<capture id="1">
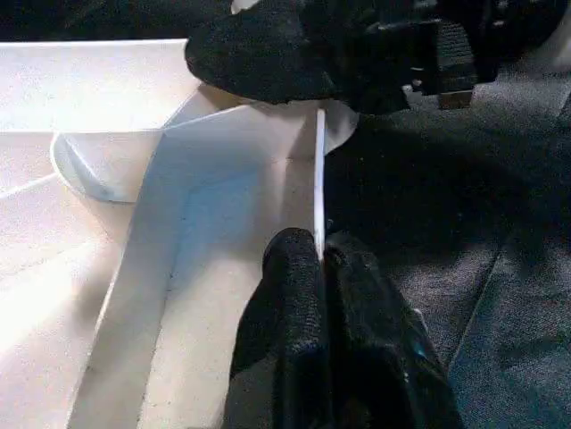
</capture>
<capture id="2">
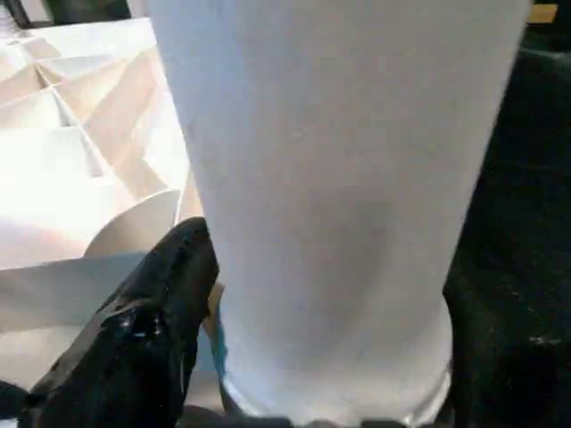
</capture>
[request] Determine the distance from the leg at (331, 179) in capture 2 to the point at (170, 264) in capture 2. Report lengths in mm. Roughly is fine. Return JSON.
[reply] {"estimate_mm": 48}
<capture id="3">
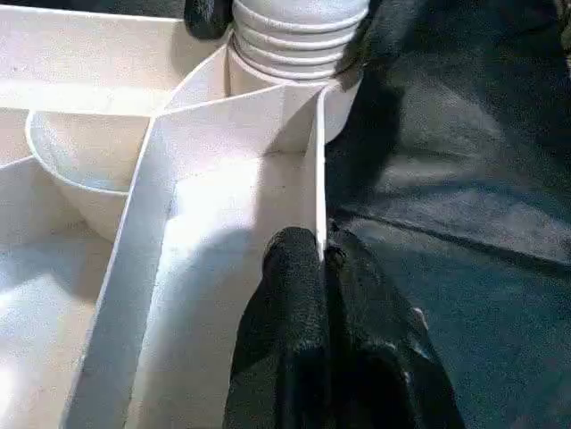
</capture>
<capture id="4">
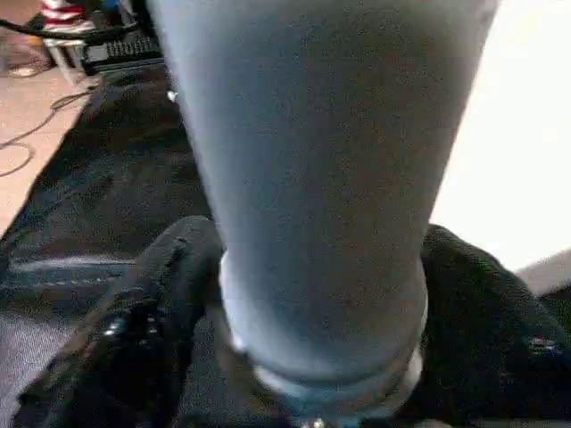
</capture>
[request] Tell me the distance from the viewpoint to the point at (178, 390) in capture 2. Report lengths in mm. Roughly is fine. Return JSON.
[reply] {"estimate_mm": 71}
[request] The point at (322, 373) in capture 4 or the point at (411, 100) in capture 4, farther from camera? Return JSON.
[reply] {"estimate": "point at (322, 373) in capture 4"}
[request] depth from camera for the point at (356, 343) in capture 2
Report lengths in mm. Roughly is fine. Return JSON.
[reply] {"estimate_mm": 70}
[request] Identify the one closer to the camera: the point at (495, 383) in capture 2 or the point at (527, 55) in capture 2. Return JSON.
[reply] {"estimate": "point at (495, 383) in capture 2"}
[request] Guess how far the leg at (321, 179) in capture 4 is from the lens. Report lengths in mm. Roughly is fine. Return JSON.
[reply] {"estimate_mm": 50}
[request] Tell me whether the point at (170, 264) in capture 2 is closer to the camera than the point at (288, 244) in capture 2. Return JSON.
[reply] {"estimate": false}
